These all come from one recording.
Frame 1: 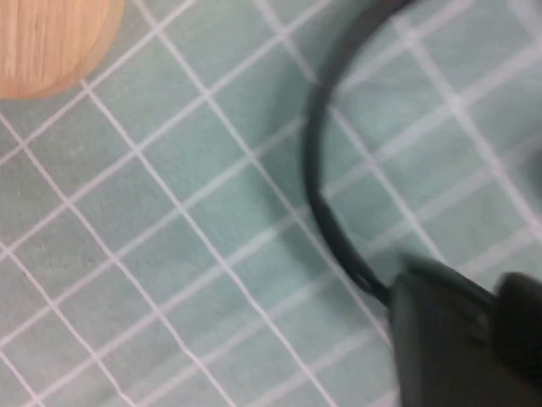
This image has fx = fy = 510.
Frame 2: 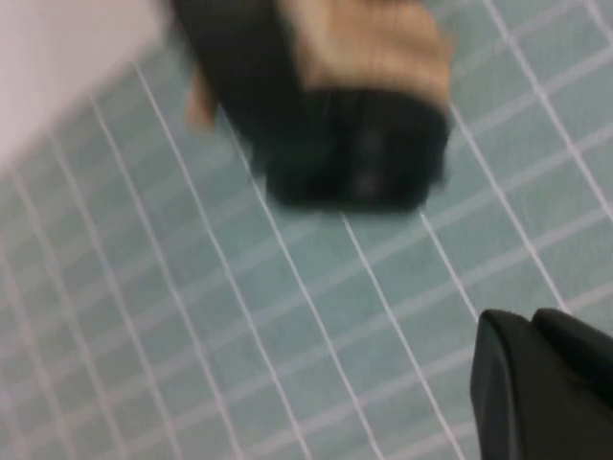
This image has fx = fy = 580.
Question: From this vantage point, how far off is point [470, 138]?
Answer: About 37.9 centimeters

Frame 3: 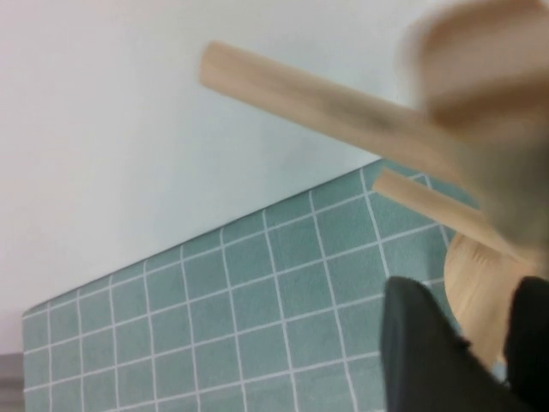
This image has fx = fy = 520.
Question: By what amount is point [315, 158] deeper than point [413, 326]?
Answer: About 32.2 centimeters

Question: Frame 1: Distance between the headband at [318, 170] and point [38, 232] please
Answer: About 15.7 centimeters

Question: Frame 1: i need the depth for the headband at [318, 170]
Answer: About 25.9 centimeters

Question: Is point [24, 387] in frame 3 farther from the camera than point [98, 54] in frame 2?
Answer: Yes

